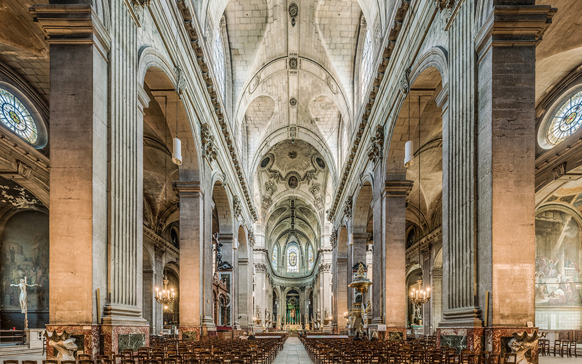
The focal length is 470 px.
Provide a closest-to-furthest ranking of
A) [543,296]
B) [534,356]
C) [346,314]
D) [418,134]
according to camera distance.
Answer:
[534,356] → [418,134] → [543,296] → [346,314]

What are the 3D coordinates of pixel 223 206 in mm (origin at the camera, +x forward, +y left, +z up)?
(26859, 3857, -1383)

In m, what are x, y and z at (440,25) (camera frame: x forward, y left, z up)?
(11.54, -3.65, 3.83)

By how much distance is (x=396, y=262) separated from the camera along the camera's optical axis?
16.6 metres

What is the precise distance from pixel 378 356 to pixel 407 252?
1205 inches

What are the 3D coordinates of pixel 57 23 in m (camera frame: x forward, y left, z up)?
(8.19, 4.06, 2.75)

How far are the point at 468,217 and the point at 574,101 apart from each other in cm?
1046

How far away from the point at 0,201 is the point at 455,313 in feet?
65.0

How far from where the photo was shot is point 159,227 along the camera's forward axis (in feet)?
105

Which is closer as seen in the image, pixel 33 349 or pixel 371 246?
pixel 33 349

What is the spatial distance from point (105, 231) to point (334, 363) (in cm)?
626

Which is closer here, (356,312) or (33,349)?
(33,349)

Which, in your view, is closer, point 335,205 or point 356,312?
point 356,312

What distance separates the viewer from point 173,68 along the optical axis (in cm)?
1405

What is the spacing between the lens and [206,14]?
18.3 meters

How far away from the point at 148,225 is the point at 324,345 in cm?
2013

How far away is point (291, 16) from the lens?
85.9 feet

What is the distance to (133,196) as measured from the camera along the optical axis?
9.95m

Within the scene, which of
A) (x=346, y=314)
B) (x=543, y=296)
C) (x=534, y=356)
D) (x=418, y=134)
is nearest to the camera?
(x=534, y=356)

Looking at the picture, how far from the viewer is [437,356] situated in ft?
26.8

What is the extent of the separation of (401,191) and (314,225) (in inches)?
1804

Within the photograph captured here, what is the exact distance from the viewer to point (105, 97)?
8.80 meters

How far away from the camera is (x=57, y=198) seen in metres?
8.09
